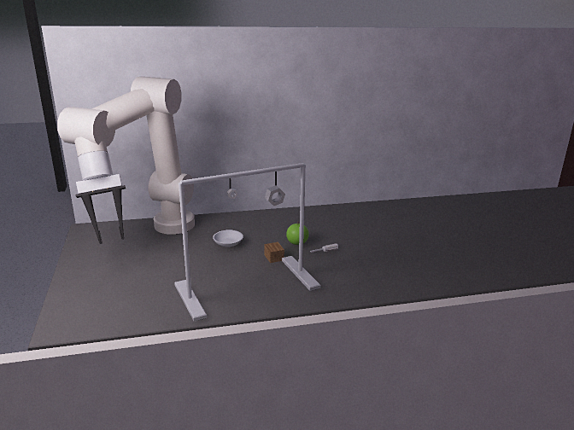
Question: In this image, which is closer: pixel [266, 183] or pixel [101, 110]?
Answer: In the comparison between pixel [266, 183] and pixel [101, 110], the closer to the camera is pixel [101, 110].

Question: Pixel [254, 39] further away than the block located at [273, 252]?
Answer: yes

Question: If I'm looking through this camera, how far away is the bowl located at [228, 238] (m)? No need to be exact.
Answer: In camera coordinates, the bowl located at [228, 238] has a depth of 1.5 m.

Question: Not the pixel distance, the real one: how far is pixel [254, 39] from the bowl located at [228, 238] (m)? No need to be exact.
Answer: The distance separating pixel [254, 39] and the bowl located at [228, 238] is roughly 0.6 m.

